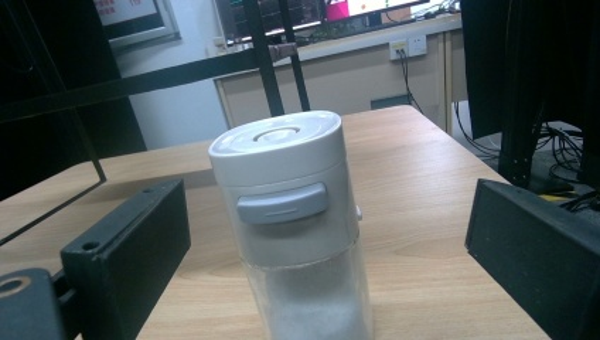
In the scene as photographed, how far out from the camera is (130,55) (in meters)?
1.70

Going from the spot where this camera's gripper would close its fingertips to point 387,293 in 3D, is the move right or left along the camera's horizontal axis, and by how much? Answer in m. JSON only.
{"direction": "right", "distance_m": 0.045}

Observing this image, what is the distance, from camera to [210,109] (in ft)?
5.68

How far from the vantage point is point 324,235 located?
0.12 meters

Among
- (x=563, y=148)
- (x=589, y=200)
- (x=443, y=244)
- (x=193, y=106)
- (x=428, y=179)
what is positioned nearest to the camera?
(x=443, y=244)

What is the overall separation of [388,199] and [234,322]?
17.8 cm

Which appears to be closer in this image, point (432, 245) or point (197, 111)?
point (432, 245)

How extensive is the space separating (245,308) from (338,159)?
135mm

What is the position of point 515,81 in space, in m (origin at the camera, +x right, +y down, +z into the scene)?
(0.860, -0.355, 1.207)

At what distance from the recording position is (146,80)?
10.95 inches

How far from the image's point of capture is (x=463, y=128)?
1652 millimetres

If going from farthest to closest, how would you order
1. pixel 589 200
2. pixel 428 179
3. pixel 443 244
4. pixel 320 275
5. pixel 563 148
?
pixel 563 148 → pixel 589 200 → pixel 428 179 → pixel 443 244 → pixel 320 275

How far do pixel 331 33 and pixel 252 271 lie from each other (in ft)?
6.47

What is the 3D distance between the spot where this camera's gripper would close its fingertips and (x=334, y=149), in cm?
1.8

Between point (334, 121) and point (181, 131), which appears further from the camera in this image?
point (181, 131)

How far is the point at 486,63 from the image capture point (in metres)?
1.30

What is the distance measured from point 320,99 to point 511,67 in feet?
2.83

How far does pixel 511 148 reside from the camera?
1306 millimetres

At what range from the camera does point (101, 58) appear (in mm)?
1444

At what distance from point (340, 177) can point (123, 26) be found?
76.70 inches

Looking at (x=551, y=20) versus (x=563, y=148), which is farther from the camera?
(x=563, y=148)

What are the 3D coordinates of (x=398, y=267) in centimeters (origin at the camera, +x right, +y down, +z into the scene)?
(6.7, 6.5, 20.7)

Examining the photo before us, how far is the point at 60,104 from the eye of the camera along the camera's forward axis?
0.30 m

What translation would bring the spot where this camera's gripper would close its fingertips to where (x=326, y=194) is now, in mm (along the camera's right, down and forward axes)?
(1, 1, 1)

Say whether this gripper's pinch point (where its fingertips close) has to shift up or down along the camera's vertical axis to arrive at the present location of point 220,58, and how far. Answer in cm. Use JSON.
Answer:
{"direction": "up", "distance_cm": 10.6}

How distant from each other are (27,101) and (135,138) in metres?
1.50

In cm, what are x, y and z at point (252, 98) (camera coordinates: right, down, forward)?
(-25.7, -40.3, 170.7)
